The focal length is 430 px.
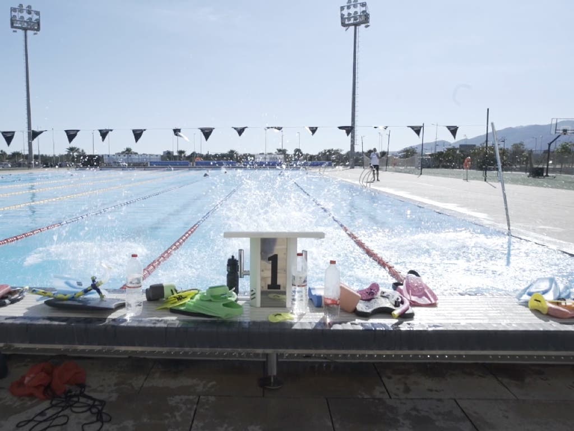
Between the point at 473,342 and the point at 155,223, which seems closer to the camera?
the point at 473,342

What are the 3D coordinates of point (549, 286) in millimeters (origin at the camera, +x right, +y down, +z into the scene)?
(1865, 505, 3043)

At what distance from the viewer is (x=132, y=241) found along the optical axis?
668cm

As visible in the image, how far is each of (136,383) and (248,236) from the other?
107cm

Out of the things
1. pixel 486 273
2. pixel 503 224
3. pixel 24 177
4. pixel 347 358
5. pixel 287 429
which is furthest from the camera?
pixel 24 177

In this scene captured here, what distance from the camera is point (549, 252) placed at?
571 cm

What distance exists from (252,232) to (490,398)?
163 cm

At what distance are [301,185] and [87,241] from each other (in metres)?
13.8

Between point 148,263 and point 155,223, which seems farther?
point 155,223

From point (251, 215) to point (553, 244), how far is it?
6.02 m

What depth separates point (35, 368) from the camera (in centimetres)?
239

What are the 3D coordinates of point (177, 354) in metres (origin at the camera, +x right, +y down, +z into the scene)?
(-0.66, 0.84, 2.59)

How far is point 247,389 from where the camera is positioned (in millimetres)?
2404

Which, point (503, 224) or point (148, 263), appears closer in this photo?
point (148, 263)

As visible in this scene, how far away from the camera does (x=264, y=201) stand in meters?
13.0

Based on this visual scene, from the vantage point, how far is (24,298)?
112 inches

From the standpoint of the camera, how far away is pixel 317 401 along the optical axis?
230 centimetres

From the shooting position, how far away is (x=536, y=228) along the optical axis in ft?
23.9

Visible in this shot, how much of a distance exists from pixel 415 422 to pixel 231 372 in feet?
3.58

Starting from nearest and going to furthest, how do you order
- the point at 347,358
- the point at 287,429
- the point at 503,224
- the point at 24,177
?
the point at 287,429 → the point at 347,358 → the point at 503,224 → the point at 24,177

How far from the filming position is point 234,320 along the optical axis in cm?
247

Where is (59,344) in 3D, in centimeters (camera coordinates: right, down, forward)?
(-127, 72, 238)

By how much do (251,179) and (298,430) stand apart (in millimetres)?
22922
